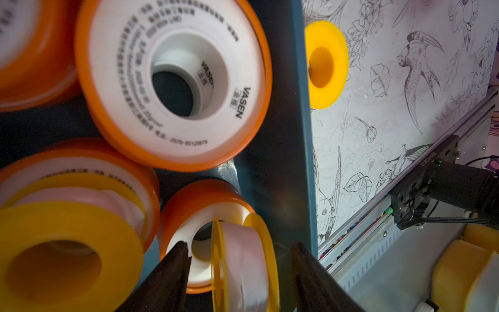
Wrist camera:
Q: Need the left-right offset of the small all-yellow tape spool seen at [49, 280] wrt the fingertips. A rough figure will do. Reply in plain English.
A: Relative to the jaws, the side-to-side position of the small all-yellow tape spool seen at [49, 280] is 8 centimetres left.
Q: Quick sanity check: is the orange white-faced spool seen at [201, 41] closer than 20 centimetres to the end effector tips? Reply YES or NO.
A: YES.
Q: How far away does the small all-yellow tape spool seen at [49, 280] sit from the point where this was shot? A rough figure will do. Reply in plain English.
A: The camera is separated from the small all-yellow tape spool seen at [49, 280] by 7 centimetres.
